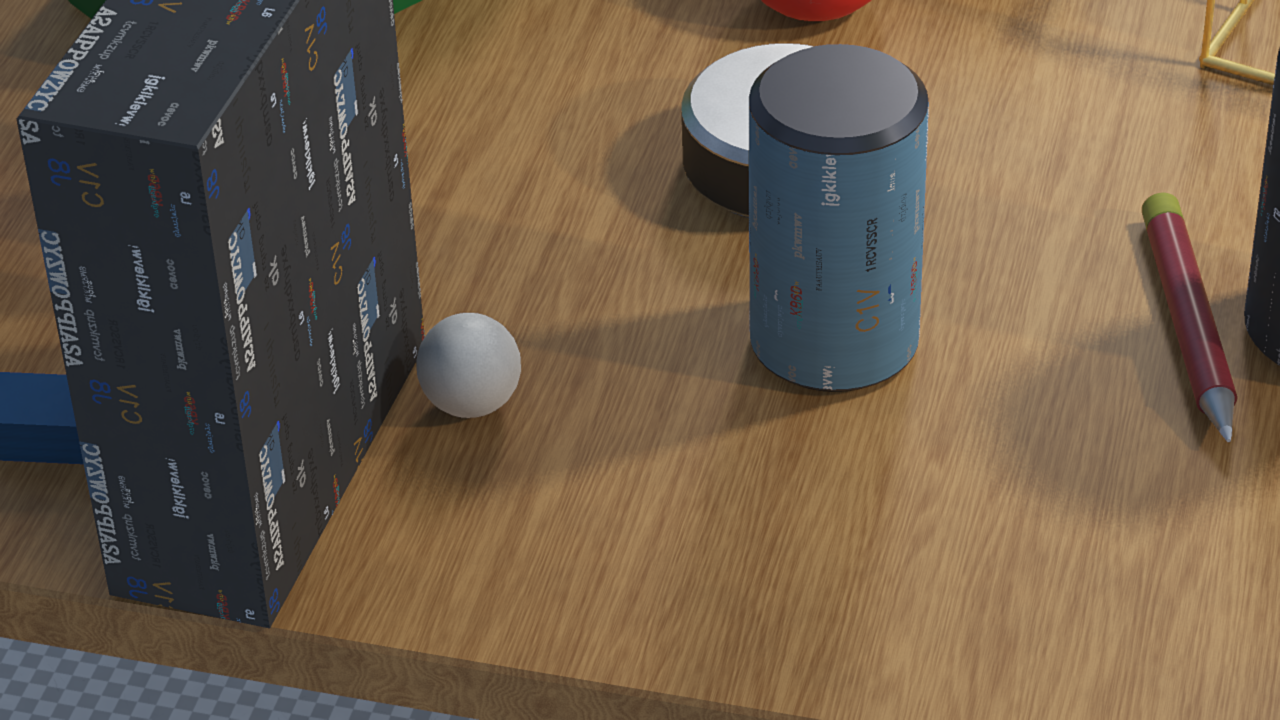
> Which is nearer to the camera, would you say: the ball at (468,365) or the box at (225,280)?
The box.
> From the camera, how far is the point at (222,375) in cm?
104 centimetres.
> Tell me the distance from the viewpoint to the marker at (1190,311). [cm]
121 centimetres.
